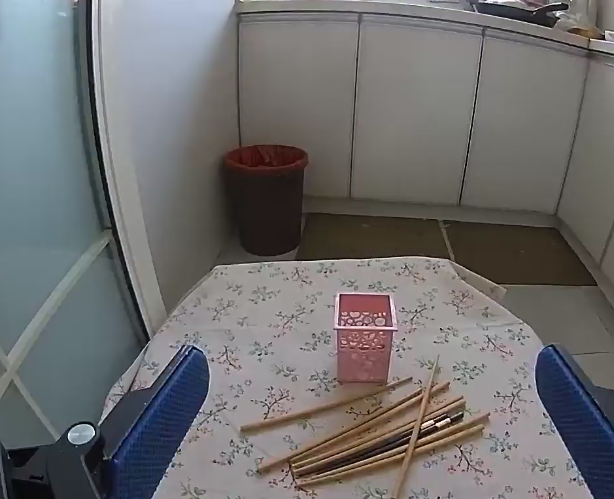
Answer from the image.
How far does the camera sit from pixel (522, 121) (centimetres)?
about 119.7 centimetres
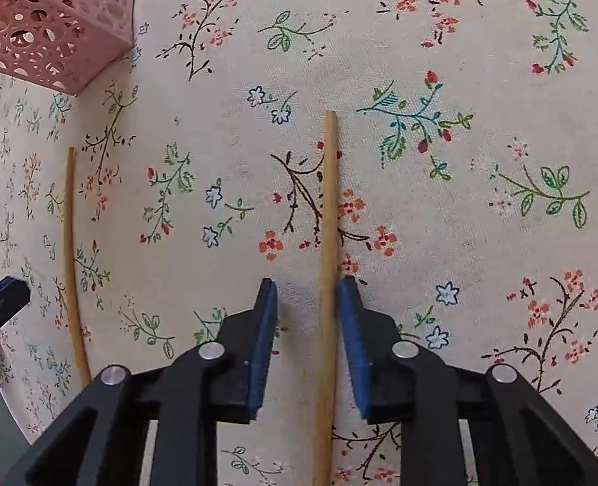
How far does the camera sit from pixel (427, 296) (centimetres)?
about 11.7 centimetres
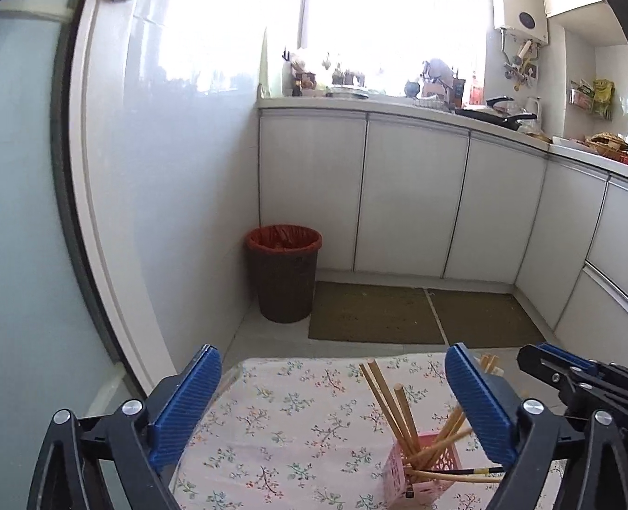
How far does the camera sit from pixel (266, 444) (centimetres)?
about 36.2 centimetres
